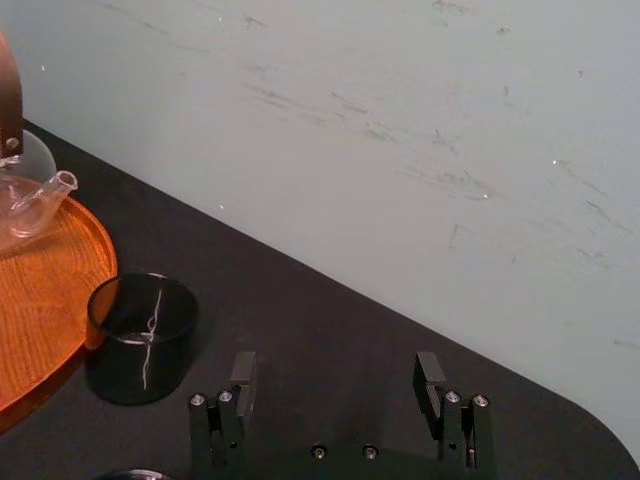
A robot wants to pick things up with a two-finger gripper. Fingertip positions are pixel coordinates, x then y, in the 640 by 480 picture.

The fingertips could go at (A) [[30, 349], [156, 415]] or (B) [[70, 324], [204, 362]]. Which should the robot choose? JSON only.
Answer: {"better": "B", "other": "slips"}

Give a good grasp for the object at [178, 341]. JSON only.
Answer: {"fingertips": [[67, 334], [208, 340]]}

